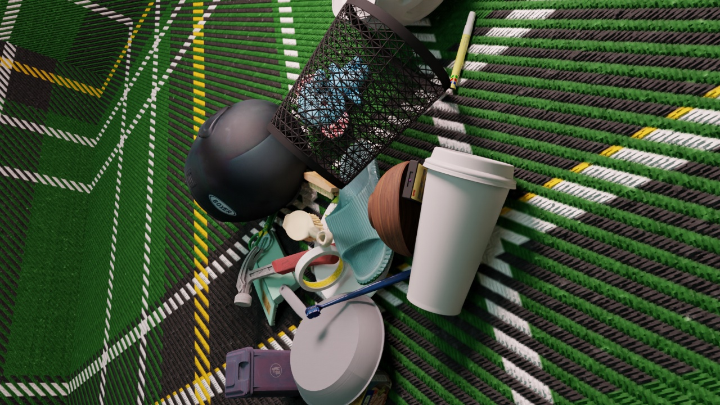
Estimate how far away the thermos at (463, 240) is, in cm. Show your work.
Edge pixels: (474, 155), (435, 313)
True size across the view ≈ 23.4 cm
Apparent size = sqrt((474 - 435)^2 + (313 - 155)^2) = 163 px
Focal length ≈ 520 px
Depth = focal length * true size / apparent size = 520 * 23.4 / 163 = 74.7 cm
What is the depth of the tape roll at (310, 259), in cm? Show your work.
Edge pixels: (294, 269), (344, 269)
True size across the view ≈ 8.8 cm
Apparent size = 344 - 294 = 50 px
Depth = focal length * true size / apparent size = 520 * 8.8 / 50 = 91.5 cm
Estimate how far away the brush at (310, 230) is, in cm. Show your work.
Edge pixels: (282, 224), (332, 236)
True size across the view ≈ 9.3 cm
Apparent size = sqrt((332 - 282)^2 + (236 - 224)^2) = 51 px
Depth = focal length * true size / apparent size = 520 * 9.3 / 51 = 94.8 cm
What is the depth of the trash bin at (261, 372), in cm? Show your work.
Edge pixels: (224, 390), (298, 390)
True size across the view ≈ 13.9 cm
Apparent size = 298 - 224 = 74 px
Depth = focal length * true size / apparent size = 520 * 13.9 / 74 = 97.7 cm
